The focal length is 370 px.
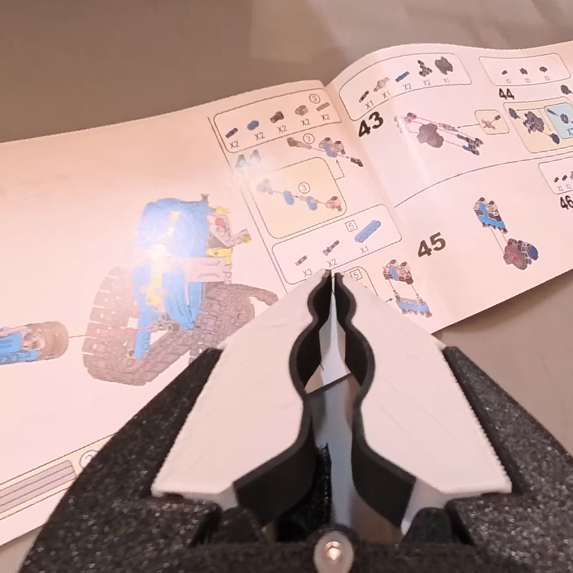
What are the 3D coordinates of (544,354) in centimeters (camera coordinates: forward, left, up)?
(15.7, -12.1, -3.2)

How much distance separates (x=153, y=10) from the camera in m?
0.19

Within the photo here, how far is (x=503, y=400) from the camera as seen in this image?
7.3 cm

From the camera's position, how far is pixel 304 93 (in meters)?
0.18

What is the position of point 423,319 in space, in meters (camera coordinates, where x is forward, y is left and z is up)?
(0.153, -0.059, -0.015)

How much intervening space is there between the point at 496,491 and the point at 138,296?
12.9 centimetres

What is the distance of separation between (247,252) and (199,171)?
0.130 ft

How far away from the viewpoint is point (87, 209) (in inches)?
6.10

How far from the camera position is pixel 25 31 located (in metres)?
0.18

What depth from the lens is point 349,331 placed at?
10.6 cm

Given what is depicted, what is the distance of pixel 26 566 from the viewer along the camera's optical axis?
5.7 cm

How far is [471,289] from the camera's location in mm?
151

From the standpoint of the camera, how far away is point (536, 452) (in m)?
0.06

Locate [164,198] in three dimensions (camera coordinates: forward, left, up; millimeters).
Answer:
(160, 46, 34)
